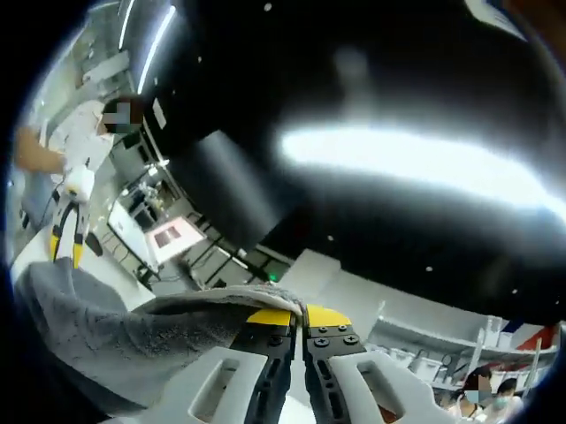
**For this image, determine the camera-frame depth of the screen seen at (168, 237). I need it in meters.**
0.68 metres

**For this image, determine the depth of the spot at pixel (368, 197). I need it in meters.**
2.03 metres

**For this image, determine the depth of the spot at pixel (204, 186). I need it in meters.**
0.73 metres

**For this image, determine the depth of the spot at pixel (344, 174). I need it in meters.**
2.04 metres

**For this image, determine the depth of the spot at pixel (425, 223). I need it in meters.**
1.70 metres

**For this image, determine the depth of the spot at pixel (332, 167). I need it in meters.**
2.07 metres

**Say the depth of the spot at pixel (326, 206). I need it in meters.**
2.51 metres

